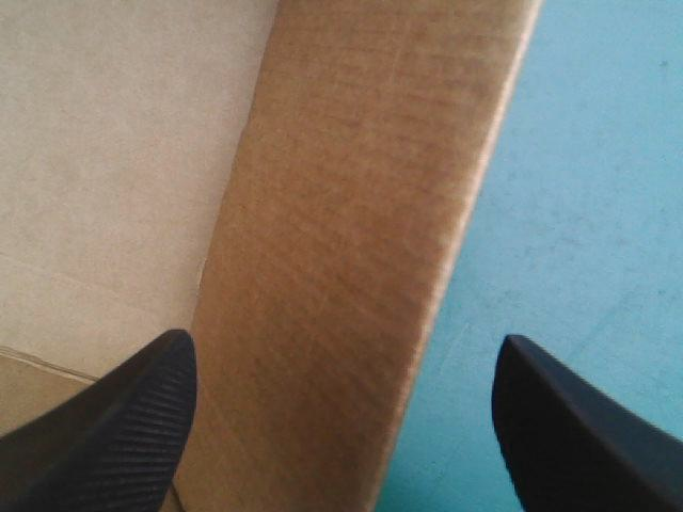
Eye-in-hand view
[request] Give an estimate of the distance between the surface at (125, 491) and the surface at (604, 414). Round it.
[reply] Looks like 0.08 m.
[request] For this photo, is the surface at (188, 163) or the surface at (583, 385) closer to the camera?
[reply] It looks like the surface at (583, 385) is nearer.
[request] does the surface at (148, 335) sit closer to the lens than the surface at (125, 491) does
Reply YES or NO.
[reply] NO.
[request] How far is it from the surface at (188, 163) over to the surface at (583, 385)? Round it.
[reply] I get 0.16 m.
